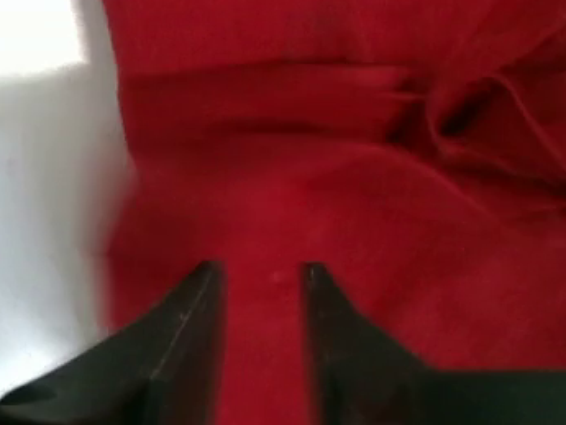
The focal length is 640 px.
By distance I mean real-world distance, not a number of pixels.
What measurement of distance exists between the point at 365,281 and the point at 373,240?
15 millimetres

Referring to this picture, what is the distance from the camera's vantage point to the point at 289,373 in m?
0.224

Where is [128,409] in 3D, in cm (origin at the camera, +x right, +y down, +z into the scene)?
(-1.7, 2.2, 7.1)

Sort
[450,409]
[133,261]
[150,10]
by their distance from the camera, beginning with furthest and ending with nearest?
[133,261] > [150,10] > [450,409]

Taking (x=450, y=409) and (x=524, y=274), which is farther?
(x=524, y=274)

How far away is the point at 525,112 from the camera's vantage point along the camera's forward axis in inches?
8.70

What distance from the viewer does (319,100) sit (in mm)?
192

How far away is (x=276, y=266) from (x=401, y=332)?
0.061m

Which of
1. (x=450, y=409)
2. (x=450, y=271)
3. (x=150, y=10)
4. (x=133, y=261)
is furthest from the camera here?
(x=450, y=271)

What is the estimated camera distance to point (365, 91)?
195 mm

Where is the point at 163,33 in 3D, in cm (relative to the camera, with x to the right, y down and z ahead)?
(-3.3, -4.9, 17.4)

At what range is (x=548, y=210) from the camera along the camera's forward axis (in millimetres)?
239

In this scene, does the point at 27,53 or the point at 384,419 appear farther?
the point at 27,53

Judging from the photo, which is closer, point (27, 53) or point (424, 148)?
point (27, 53)

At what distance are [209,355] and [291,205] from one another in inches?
2.96

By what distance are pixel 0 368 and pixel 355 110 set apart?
0.134 metres

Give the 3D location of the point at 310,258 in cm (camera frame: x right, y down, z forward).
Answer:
(0.9, 1.5, 21.3)

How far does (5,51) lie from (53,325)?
83mm

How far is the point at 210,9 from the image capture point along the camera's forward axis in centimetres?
17.7

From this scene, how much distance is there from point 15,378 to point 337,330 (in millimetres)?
138

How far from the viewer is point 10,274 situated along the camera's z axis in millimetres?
188

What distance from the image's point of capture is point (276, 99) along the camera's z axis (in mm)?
187

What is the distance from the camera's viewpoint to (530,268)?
0.841 ft
